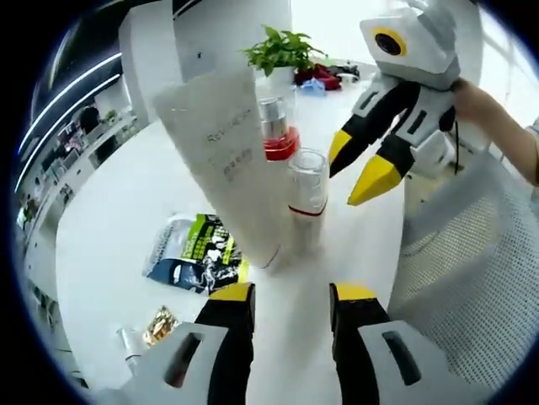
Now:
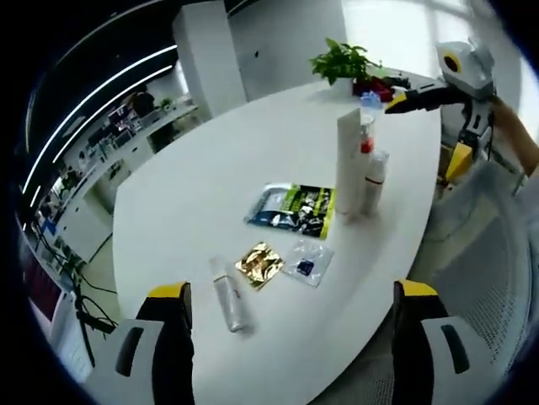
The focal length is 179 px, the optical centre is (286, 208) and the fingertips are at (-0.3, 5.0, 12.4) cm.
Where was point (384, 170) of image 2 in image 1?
[324, 189]
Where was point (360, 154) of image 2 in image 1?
[263, 163]
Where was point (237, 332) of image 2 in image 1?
out of view
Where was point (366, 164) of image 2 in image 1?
[283, 180]
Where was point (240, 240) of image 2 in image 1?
[143, 303]
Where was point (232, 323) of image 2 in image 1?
out of view
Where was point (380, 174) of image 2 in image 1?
[315, 197]
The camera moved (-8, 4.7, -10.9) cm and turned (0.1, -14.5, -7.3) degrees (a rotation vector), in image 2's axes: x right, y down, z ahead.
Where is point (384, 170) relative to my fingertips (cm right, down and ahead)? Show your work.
Match in image 1: (324, 189)
Lens distortion: too large to triangulate
Depth ≈ 22.5 cm
Right of the camera ≈ 14.0 cm
Down from the camera ≈ -5.4 cm
From the fingertips = (right, down, depth) - fingertips = (14.0, -5.4, 22.5) - (-0.3, 5.0, 12.4) = (14.3, -10.4, 10.1) cm
Between the fingers? no
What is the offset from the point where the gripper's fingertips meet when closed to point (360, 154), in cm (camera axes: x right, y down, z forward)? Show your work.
Match in image 1: (263, 163)
Lens distortion: too large to triangulate
Depth ≈ 21.6 cm
Right of the camera ≈ 9.7 cm
Down from the camera ≈ -7.1 cm
From the fingertips = (right, down, depth) - fingertips = (9.7, -7.1, 21.6) - (-0.3, 5.0, 12.4) = (10.0, -12.1, 9.2) cm
Between the fingers? no
